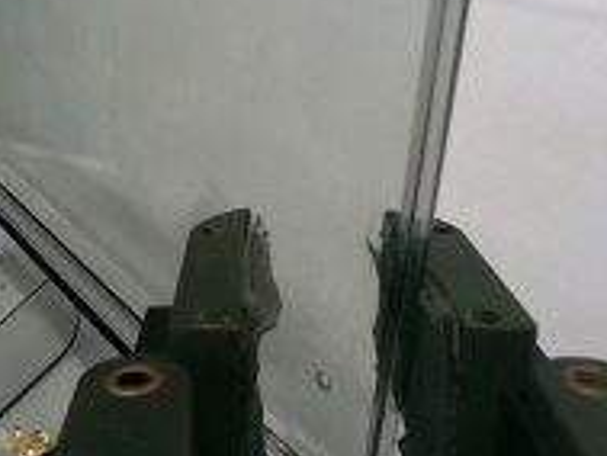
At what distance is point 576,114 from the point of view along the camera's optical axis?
0.20m

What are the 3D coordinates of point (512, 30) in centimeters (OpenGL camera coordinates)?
(6.8, 6.5, -23.4)

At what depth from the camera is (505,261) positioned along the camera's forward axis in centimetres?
17.9

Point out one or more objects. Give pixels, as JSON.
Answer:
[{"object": "lid", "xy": [194, 52]}]

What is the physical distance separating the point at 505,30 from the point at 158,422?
0.21m

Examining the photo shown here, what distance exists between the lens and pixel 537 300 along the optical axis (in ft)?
0.56

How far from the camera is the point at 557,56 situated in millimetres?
219

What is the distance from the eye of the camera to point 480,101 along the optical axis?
0.713ft

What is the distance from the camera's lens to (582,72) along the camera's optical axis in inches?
8.34

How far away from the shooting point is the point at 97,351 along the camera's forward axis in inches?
7.83

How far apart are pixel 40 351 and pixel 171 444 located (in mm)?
162

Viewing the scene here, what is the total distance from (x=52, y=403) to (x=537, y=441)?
0.16 m

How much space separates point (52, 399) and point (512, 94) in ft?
0.53

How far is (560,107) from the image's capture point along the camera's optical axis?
206 millimetres

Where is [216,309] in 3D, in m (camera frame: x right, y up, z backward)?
(-0.010, -0.009, -0.078)
